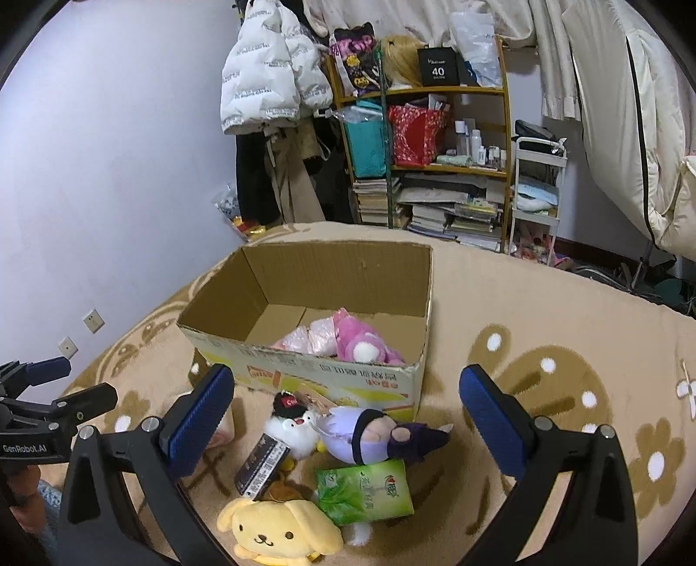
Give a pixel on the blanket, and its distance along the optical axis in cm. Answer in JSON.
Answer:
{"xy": [544, 314], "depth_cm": 29.5}

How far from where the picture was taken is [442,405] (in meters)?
0.239

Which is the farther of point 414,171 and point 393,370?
point 414,171

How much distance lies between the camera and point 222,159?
3.726 feet

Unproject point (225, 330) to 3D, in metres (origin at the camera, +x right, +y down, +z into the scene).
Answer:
(-0.155, 0.053, 0.314)

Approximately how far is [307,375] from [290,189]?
1122 mm

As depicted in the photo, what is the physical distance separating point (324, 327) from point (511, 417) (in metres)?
0.251

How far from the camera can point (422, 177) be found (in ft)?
3.374

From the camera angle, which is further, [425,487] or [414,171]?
[414,171]

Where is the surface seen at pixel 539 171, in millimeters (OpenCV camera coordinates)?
(809, -493, 832)

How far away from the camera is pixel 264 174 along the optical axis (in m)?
1.074

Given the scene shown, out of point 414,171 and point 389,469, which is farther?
point 414,171

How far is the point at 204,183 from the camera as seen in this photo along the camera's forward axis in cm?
110.7

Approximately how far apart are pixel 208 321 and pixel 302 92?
0.948 metres

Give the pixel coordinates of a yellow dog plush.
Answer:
(279, 533)

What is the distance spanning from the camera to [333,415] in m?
0.203

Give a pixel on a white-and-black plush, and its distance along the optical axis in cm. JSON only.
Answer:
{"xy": [294, 429], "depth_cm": 21.9}

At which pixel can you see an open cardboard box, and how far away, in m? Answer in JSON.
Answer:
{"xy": [331, 379], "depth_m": 0.202}

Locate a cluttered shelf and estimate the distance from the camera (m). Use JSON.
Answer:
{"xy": [431, 144], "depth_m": 0.897}

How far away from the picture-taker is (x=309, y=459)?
22.1 cm

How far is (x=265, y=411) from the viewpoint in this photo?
270 mm

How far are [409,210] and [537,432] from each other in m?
1.163

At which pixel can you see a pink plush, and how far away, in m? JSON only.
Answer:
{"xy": [366, 344], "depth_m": 0.195}
